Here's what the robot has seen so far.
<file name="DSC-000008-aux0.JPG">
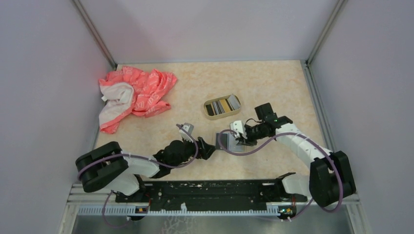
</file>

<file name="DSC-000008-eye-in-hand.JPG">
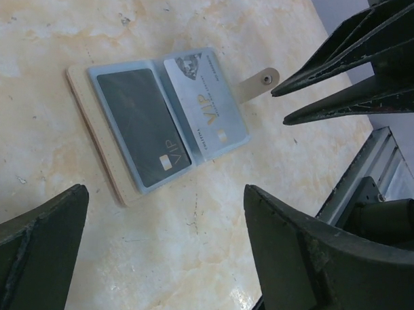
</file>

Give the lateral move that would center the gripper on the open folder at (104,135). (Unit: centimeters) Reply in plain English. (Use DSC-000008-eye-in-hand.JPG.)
My estimate is 4.1 cm to the left.
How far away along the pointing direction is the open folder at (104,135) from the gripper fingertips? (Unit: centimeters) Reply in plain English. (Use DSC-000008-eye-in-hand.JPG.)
Estimated 5.7 cm.
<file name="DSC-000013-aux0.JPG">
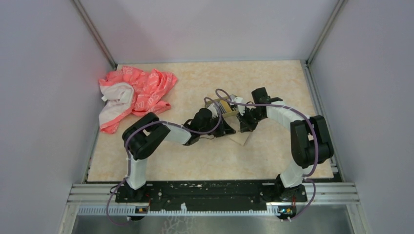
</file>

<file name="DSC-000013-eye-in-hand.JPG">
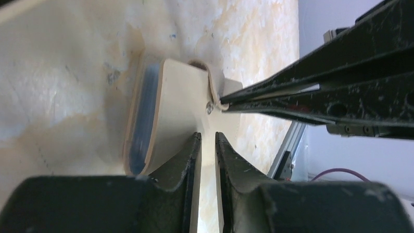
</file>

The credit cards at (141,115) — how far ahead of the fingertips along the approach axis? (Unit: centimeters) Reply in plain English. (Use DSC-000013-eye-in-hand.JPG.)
Around 0.8 cm to go.
